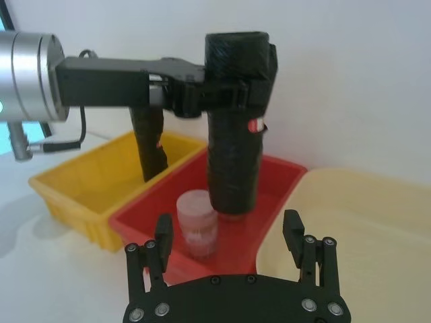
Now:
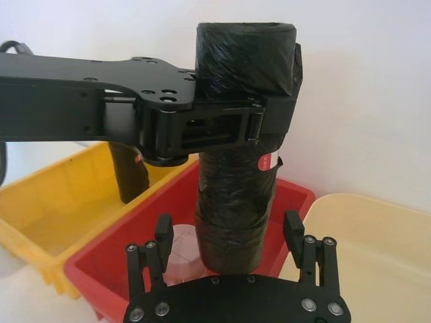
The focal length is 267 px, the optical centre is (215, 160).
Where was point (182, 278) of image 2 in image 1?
[198, 228]
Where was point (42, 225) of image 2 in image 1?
[81, 201]
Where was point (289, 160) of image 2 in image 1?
[285, 141]
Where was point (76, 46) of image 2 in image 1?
[102, 51]
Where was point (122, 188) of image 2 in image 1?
[145, 169]
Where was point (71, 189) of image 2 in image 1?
[103, 172]
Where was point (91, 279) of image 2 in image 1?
[130, 228]
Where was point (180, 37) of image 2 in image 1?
[191, 41]
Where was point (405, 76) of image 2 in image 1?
[372, 67]
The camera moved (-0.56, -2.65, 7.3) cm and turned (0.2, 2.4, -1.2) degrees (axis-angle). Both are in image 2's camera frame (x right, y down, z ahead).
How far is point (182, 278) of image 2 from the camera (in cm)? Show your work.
Match in image 1: (198, 228)
Lens distortion: small
With the camera's turn undone = (198, 228) rotated by (-0.2, -2.4, 1.2) degrees = (185, 229)
Parallax in y = 229 − 278 = -49 px
Pixels from centre = 229 − 160 = 69 px
Depth = (focal length × move down − pixels from centre × move ahead) / parallax = (267 × (-2.65) − 69 × 7.3) / (-49) = (-707.55 − 503.7) / (-49) = -1211.25 / (-49) = 24.7 cm
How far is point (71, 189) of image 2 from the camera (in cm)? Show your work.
Match in image 1: (103, 172)
Lens distortion: small
With the camera's turn undone = (103, 172) rotated by (-0.2, -2.4, 1.2) degrees = (89, 171)
Parallax in x = 89 − 71 = 18 px
Pixels from centre = 89 − 215 = -126 px
Depth = (focal length × move right − pixels from centre × move ahead) / parallax = (267 × (-0.56) − (-126) × 7.3) / 18 = (-149.52 − (-919.8)) / 18 = 770.28 / 18 = 42.8 cm
